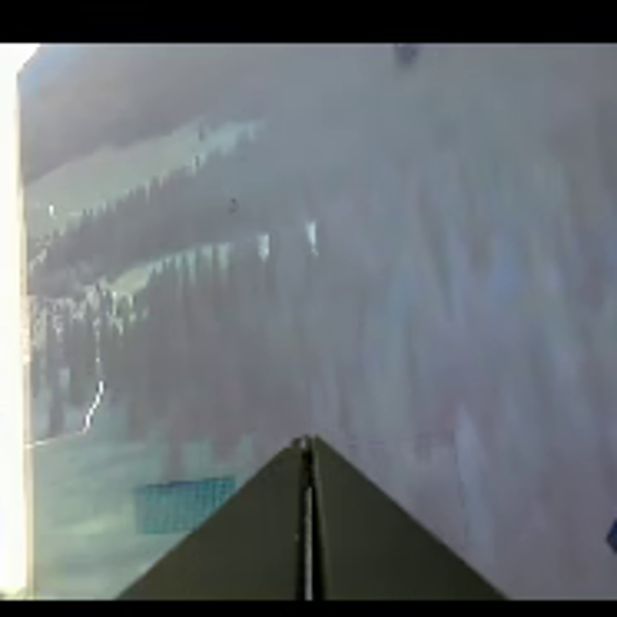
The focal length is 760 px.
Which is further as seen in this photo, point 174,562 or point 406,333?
point 406,333

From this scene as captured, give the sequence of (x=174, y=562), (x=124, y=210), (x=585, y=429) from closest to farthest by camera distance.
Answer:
1. (x=174, y=562)
2. (x=585, y=429)
3. (x=124, y=210)

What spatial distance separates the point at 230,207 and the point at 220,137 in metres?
0.050

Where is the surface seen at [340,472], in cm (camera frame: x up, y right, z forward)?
(-3.3, 0.6, 15.0)

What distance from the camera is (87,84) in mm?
553

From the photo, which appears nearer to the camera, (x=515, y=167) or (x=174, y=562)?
(x=174, y=562)

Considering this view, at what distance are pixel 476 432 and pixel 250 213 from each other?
7.52 inches

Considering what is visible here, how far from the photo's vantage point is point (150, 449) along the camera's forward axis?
46.2cm

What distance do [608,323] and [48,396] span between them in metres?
0.351

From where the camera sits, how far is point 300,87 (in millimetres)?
476

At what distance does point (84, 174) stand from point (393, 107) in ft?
0.742

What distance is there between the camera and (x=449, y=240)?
1.341 ft

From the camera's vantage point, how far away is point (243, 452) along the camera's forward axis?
1.419 ft

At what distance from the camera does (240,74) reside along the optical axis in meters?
0.498

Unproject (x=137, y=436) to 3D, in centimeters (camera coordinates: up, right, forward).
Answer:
(-8.0, -10.7, 46.9)

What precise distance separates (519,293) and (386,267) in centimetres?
7.3

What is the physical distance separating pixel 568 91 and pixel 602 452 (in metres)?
0.180

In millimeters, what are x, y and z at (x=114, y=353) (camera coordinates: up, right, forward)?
(-29, -127, 492)

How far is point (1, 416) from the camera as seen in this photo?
519mm

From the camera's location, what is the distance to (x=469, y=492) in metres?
0.379

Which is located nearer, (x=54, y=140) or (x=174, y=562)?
(x=174, y=562)

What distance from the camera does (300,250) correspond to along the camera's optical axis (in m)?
0.449

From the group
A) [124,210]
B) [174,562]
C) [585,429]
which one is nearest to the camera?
[174,562]
